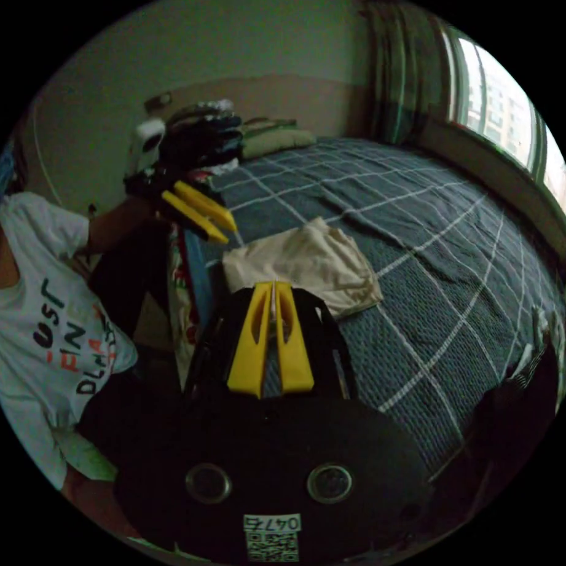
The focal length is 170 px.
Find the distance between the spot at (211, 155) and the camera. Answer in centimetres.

62.1

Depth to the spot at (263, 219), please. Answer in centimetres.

45.1

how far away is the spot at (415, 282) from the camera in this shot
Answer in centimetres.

31.6

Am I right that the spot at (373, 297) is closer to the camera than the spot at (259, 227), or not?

Yes.

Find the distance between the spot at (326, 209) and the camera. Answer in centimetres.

47.2

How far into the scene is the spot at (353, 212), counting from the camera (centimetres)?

45.3

